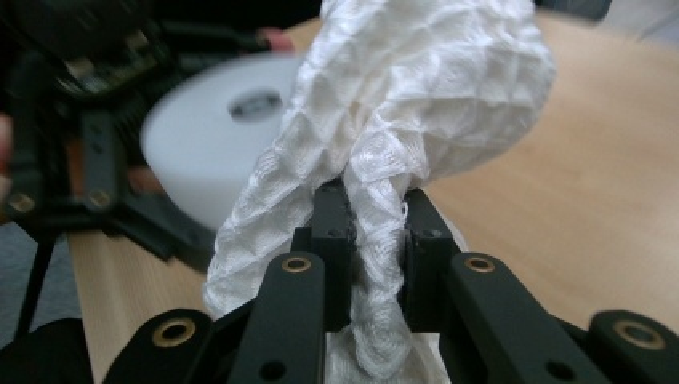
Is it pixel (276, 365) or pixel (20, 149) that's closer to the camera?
pixel (276, 365)

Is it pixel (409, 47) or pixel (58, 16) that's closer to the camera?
pixel (409, 47)

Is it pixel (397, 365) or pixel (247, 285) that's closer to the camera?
pixel (397, 365)

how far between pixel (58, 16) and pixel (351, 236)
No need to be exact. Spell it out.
five inches

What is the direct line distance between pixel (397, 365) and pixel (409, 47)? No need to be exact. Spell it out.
three inches

